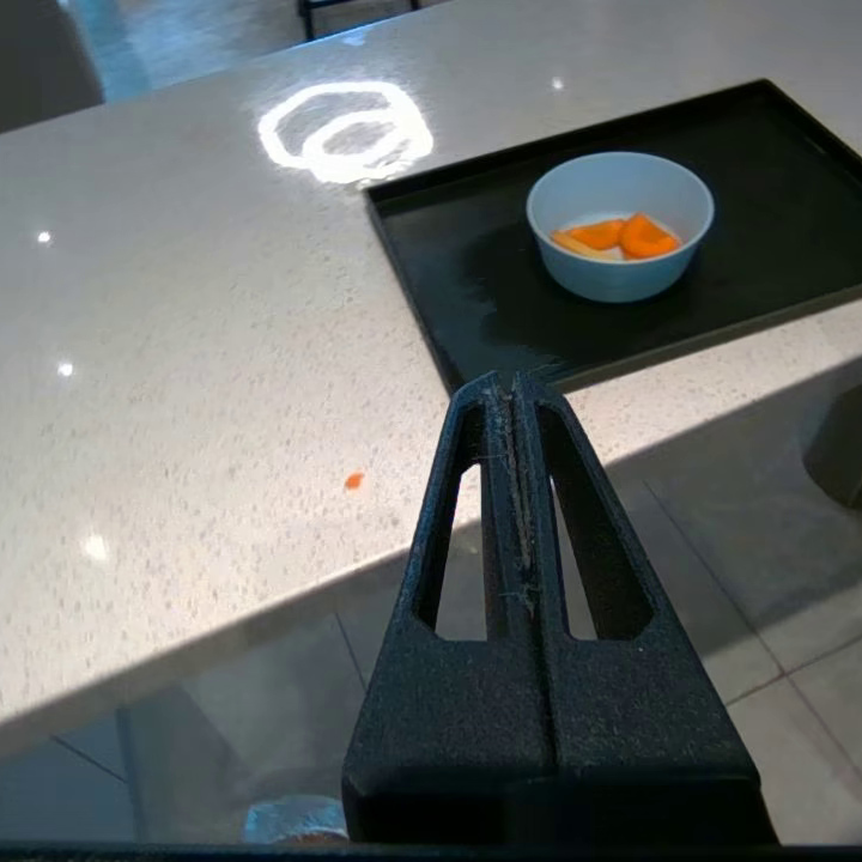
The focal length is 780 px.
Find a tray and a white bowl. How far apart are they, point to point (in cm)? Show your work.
Tray: pixel (819, 237), depth: about 56.4 cm
White bowl: pixel (601, 187), depth: about 56.8 cm
Difference across the image: about 16.2 cm
Depth difference = 56.8 - 56.4 = 0.4 cm
Total distance = sqrt(difference across the image^2 + depth difference^2) = sqrt(16.2^2 + 0.4^2) = 16.2 cm
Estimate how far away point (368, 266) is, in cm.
58.9
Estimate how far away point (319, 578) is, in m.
0.431
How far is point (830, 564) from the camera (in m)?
1.285
